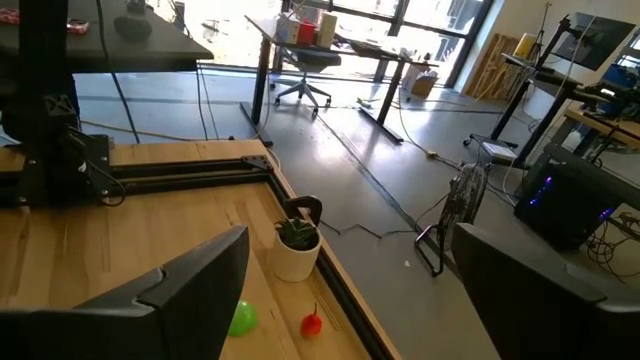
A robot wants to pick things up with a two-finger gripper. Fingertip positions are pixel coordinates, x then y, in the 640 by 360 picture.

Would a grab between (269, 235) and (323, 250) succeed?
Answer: Yes

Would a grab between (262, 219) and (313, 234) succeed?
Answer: No

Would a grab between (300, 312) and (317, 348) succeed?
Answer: Yes

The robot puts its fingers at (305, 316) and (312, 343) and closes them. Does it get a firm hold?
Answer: Yes

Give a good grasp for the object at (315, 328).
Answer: [[294, 322], [325, 336]]

